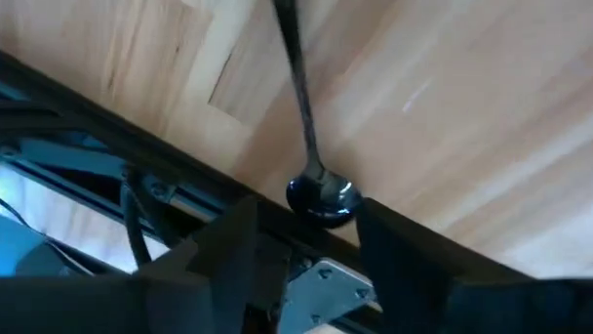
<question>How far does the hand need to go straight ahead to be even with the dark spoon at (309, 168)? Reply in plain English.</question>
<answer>That'd be 79 mm.</answer>
